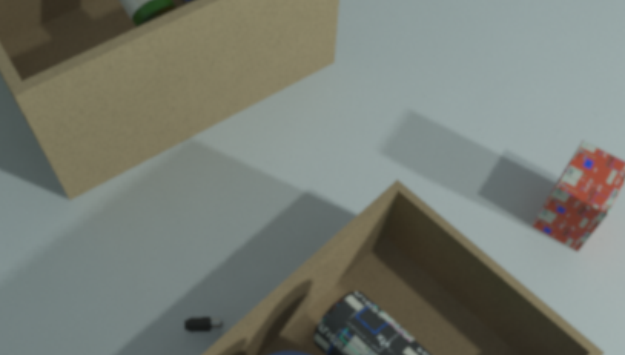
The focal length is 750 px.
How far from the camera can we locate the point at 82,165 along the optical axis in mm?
877

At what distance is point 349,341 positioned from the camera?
0.706 metres

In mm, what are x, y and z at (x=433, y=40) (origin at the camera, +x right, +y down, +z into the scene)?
(171, -194, 1060)

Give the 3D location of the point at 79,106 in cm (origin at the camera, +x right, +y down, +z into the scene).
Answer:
(-25.3, -7.7, 79.5)

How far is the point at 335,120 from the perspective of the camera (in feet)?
3.241

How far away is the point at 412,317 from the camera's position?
853 mm

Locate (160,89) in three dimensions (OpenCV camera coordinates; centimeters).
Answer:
(-17.7, -10.2, 85.6)

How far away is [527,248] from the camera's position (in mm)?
903

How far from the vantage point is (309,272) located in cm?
75.7

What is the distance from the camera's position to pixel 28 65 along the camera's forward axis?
101.8cm

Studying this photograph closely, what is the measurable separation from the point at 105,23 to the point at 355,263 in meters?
0.509

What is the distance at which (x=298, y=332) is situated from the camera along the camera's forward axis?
2.756ft

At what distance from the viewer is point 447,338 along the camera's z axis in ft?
2.762
